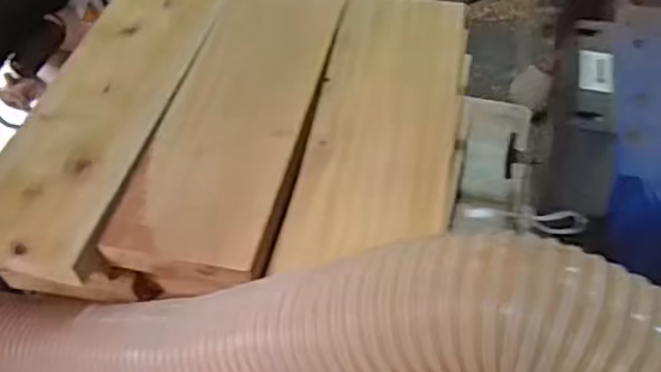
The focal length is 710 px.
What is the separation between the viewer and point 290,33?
102.0cm

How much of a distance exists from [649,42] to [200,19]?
2.070 feet

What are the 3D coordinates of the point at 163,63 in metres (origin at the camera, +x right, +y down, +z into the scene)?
(-0.239, -0.178, 1.018)

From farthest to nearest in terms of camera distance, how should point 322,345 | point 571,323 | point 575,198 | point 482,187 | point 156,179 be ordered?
point 482,187
point 156,179
point 575,198
point 322,345
point 571,323

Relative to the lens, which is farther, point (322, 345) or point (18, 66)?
point (18, 66)

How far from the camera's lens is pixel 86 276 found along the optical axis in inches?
33.94

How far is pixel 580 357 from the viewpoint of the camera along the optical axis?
458mm

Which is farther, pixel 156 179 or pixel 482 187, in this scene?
pixel 482 187

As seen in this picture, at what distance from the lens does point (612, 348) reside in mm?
455

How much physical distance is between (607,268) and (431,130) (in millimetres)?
432

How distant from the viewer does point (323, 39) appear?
101.5 centimetres

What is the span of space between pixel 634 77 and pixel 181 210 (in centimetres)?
53.7

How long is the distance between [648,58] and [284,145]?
440mm

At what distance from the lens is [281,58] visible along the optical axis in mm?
990

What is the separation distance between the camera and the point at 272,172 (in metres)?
0.88

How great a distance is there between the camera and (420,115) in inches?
35.49

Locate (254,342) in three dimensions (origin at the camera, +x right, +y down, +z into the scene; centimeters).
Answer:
(-7.2, 14.8, 70.7)

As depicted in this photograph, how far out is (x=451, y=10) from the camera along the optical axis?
102.8 cm

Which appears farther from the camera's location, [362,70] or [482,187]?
[482,187]

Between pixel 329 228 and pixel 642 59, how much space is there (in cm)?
39.7

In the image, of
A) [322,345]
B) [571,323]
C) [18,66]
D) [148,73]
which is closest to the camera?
[571,323]

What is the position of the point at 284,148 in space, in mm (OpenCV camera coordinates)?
(-57, -49, 898)

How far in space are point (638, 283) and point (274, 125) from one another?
21.59 inches
